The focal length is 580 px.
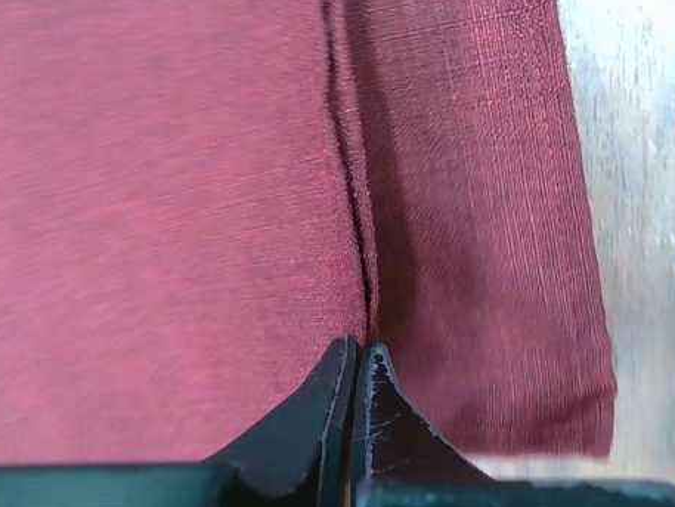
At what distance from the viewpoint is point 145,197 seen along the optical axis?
0.183m

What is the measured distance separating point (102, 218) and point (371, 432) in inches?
5.40

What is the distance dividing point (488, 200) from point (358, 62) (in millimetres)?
50

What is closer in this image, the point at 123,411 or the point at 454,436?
the point at 454,436

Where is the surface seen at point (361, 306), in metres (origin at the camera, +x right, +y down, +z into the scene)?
(0.007, 0.015, 0.164)

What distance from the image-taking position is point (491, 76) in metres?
0.145

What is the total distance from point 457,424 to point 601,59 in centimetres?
11.1

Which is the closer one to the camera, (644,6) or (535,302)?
(644,6)

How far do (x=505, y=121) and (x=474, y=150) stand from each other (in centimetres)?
1.1

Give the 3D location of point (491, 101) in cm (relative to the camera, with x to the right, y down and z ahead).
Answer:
(4.0, -4.0, 14.7)

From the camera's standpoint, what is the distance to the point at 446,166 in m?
0.156

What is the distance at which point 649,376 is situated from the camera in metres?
0.155

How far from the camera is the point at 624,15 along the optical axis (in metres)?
0.132

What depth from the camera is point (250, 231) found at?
0.566 feet

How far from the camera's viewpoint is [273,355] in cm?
17.9

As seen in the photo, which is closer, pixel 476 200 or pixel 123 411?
pixel 476 200

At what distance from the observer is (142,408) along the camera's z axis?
0.208m

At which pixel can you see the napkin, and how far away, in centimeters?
(132,166), 18.2 centimeters
